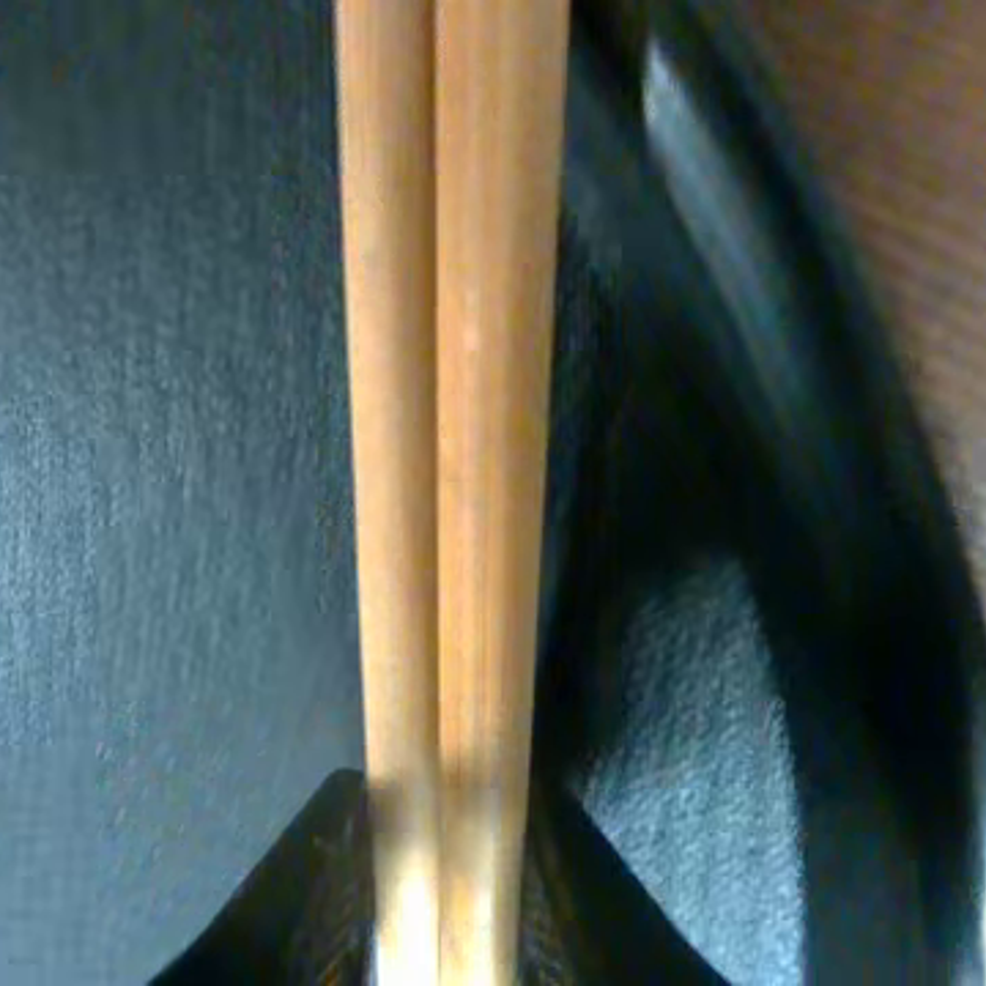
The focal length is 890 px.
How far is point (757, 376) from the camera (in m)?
0.079
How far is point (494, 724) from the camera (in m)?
0.083
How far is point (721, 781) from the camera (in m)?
0.092
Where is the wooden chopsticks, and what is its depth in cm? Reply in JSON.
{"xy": [447, 412], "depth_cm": 7.6}
